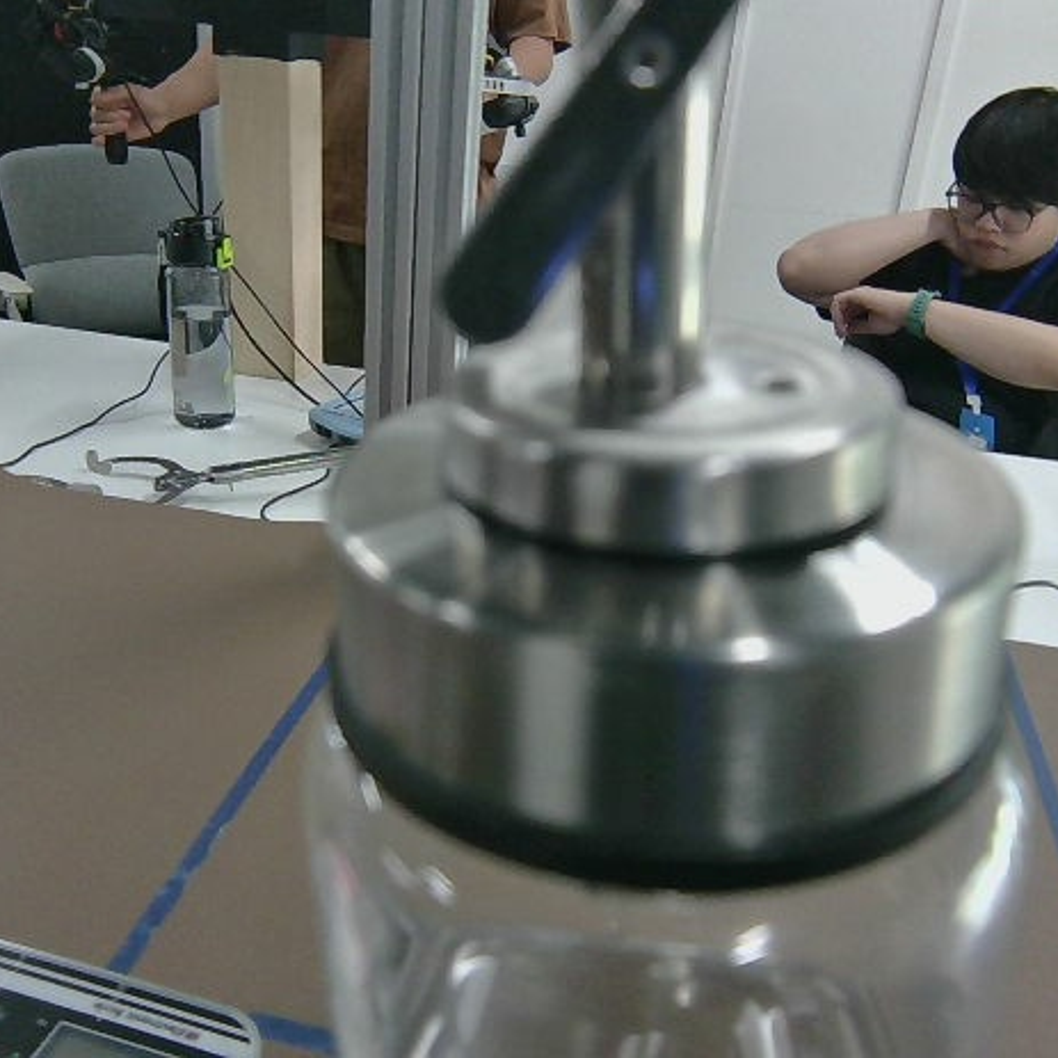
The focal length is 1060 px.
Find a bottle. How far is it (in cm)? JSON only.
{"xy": [193, 245], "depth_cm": 115.0}
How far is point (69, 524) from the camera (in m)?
0.757
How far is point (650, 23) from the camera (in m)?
0.178
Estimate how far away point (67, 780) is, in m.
0.510
